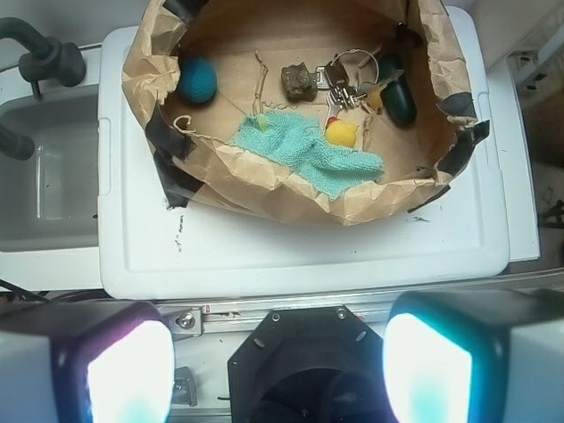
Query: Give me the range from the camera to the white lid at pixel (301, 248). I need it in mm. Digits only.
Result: 279
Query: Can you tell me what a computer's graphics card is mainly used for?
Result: A graphics card is mainly used to produce the images shown on a screen.
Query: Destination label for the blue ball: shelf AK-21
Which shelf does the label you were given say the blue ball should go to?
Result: The label says the blue ball should go to shelf AK-21.
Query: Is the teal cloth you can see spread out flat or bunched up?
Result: Bunched up
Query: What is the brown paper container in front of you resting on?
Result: A white plastic surface
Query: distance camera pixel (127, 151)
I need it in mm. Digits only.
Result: 285
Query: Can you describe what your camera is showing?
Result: A brown paper container with torn, dark-taped edges sits on a white plastic surface and holds a teal cloth, a blue ball, some keys, a dark green object and a few other small items, with a grey sink to the left.
